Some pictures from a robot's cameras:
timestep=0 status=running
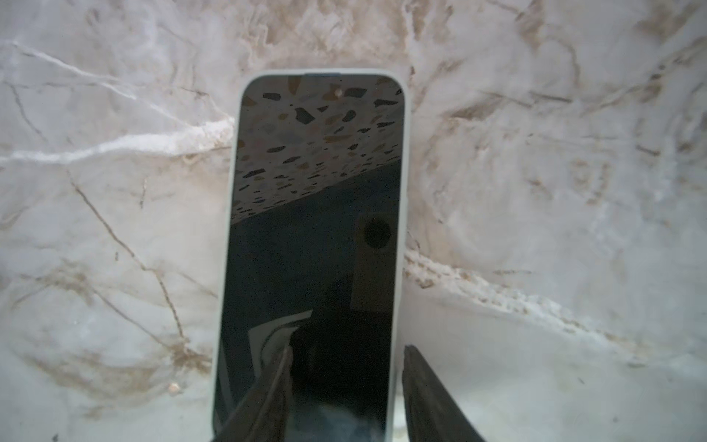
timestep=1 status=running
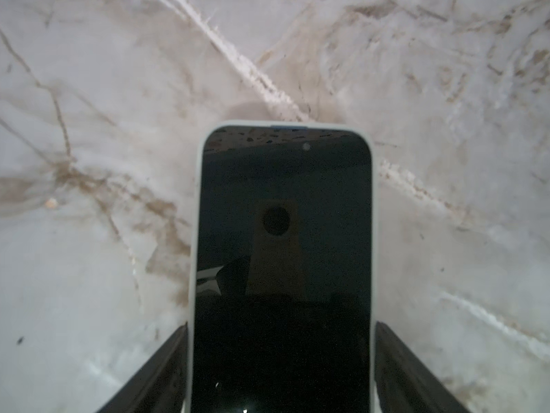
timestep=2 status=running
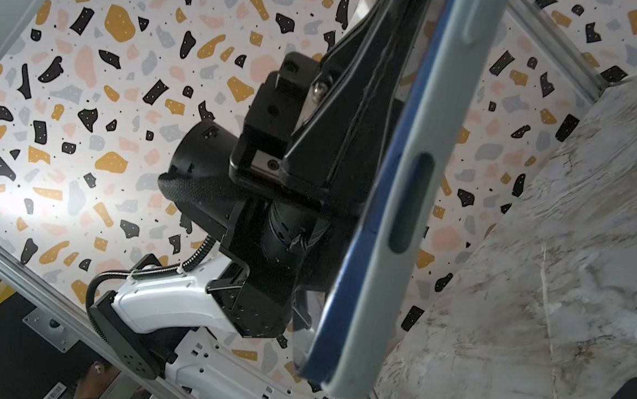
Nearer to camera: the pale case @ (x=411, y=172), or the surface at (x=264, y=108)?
The pale case @ (x=411, y=172).

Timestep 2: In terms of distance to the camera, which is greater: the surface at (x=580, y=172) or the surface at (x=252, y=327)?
The surface at (x=580, y=172).

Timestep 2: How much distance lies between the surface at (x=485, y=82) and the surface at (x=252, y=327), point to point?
72.1 cm.

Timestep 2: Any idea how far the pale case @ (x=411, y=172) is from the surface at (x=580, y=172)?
68.2 cm.

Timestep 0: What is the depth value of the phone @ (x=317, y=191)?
10.2 cm.

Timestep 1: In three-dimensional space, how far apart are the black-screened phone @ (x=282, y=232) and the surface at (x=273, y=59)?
8.0 cm.

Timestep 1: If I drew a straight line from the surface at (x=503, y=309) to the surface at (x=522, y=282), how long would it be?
1.5 cm.

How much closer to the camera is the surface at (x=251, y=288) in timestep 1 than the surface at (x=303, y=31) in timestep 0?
2.7 cm.

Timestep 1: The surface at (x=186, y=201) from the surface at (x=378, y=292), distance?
9.6 cm.

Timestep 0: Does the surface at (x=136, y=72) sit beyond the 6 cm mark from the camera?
Yep.

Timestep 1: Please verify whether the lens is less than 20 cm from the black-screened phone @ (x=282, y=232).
Yep.

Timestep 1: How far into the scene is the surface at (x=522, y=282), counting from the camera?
10.4 cm.

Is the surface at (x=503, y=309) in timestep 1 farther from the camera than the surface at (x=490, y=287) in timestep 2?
Nope.

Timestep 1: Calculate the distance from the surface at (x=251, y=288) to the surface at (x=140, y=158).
7.6 cm.

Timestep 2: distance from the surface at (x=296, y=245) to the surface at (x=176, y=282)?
18.3 cm.

